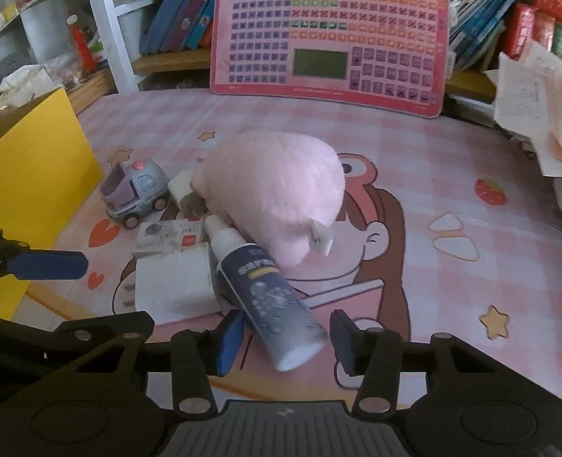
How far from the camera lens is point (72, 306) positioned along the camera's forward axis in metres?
0.195

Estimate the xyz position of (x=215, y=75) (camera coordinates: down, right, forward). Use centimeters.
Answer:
(-22.0, -9.3, 39.4)

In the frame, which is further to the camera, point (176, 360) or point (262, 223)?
point (262, 223)

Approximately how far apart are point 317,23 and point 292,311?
354 mm

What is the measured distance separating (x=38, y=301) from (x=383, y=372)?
0.273 m

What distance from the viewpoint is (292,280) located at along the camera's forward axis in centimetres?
20.0

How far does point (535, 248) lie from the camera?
0.196 meters

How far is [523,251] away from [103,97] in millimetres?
692

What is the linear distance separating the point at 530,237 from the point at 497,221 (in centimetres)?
3.8

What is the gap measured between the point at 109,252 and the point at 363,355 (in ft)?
0.733

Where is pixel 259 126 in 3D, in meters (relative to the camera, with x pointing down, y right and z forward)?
(-0.115, -0.024, 0.333)

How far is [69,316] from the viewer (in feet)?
0.622

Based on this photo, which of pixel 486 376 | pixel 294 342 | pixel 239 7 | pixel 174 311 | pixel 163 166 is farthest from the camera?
pixel 239 7

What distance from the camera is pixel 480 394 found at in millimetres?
51

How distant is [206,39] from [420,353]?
1.824ft

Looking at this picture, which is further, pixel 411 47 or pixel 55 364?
pixel 411 47

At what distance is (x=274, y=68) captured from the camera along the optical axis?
36.8cm

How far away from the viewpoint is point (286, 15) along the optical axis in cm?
33.1

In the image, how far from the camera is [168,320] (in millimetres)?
177

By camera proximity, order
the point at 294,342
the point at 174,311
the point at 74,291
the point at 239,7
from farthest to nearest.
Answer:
the point at 239,7
the point at 74,291
the point at 174,311
the point at 294,342

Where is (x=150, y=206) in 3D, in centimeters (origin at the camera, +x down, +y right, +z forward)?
(-2.0, -11.2, 24.5)

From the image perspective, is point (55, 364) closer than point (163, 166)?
Yes

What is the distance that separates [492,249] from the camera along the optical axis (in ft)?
0.661
